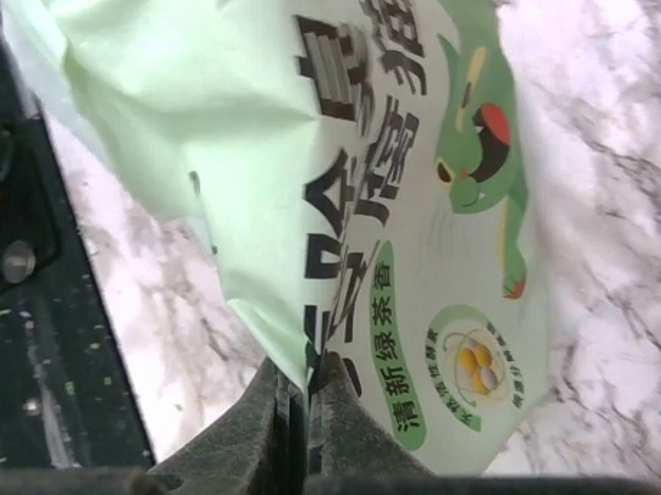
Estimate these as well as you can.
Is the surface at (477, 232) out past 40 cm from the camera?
No

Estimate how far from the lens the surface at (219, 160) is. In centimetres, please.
Approximately 11.8 cm

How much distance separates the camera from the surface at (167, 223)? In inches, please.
Approximately 15.4 in

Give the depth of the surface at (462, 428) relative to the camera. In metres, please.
Approximately 0.183 m

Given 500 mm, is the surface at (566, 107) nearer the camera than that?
Yes

